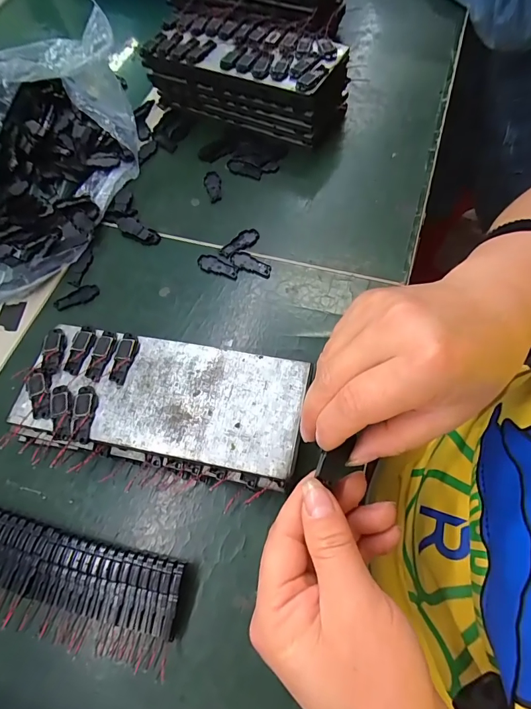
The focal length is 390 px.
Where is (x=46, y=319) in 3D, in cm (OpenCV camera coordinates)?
(-19.0, -3.0, 33.8)

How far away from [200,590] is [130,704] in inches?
2.47

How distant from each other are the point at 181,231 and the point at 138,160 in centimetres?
11.0

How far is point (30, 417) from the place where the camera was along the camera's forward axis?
266 millimetres

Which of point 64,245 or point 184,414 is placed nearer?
point 184,414

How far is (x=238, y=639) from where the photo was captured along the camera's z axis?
22.4 cm

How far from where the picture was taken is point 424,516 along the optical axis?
0.291 m

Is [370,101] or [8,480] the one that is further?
[370,101]

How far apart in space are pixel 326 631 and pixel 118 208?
37.5 cm

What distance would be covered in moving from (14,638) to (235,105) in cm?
47.4

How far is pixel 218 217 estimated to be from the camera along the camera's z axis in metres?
0.372

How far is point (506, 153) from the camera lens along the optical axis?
684mm

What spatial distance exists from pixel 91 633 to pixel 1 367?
213 millimetres

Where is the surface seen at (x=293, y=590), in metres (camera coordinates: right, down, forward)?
(0.012, 0.104, 0.172)

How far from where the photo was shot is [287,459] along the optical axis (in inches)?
9.45

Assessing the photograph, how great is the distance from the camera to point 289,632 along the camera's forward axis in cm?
16.0

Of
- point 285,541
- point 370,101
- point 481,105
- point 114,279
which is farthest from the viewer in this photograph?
point 481,105

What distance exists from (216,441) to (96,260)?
220mm

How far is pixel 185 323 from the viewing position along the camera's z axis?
32.1cm

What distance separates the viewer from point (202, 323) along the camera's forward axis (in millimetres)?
319

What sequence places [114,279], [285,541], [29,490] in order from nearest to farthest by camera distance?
1. [285,541]
2. [29,490]
3. [114,279]

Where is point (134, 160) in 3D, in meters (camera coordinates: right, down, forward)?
(-0.136, -0.203, 0.406)

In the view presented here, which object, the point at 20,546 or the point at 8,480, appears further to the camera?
the point at 8,480
